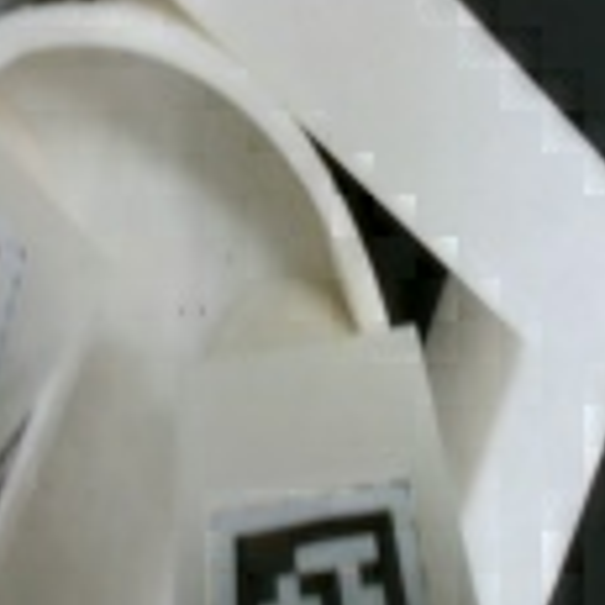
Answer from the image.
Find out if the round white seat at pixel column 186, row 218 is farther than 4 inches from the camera yes
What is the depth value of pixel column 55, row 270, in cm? 10.6
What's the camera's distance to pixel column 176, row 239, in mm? 142
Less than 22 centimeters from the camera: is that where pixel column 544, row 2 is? yes
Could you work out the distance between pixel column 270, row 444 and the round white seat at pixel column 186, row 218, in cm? 5.4
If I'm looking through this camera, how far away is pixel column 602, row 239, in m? 0.137
